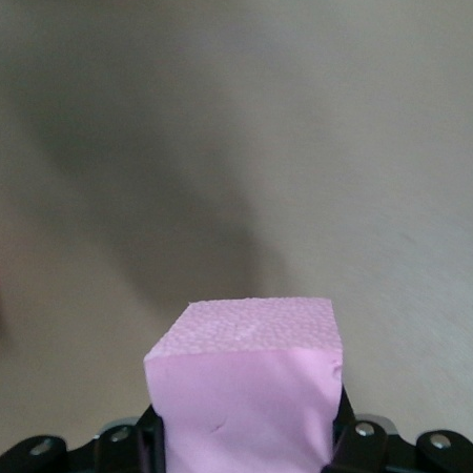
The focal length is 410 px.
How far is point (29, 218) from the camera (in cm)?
26.4
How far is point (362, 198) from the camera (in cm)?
25.2
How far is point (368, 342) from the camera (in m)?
0.259
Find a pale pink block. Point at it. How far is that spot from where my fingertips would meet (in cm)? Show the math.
Where the fingertips would meet: at (255, 390), depth ≈ 16.4 cm
Pale pink block: at (243, 374), depth ≈ 12.5 cm
Ahead = object depth - fingertip depth = 12.5 - 16.4 = -3.9 cm
Right of the fingertips ≈ -0.1 cm
Down from the fingertips ≈ -1.9 cm
Total distance = √(ahead² + right² + down²) = √((-3.9)² + (-0.1)² + (-1.9)²) = 4.3 cm
